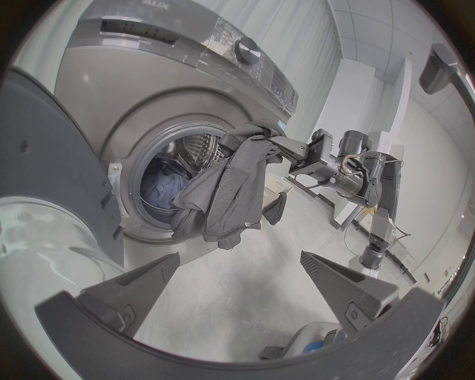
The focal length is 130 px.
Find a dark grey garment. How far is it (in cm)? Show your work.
Position in the image: (273, 214)
Endpoints: (267, 220), (286, 199)
Size in pixels = sqrt((286 - 267)**2 + (220 - 199)**2) = 28 px
Actual size ~ 18.8 cm
Depth = focal length * actual size / size in pixels = 130 * 18.8 / 28 = 87.3 cm
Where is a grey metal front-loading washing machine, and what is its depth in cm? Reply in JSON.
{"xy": [154, 115], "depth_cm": 17.1}
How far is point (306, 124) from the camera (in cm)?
177.9
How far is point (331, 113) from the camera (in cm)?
178.4
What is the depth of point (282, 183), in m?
1.128
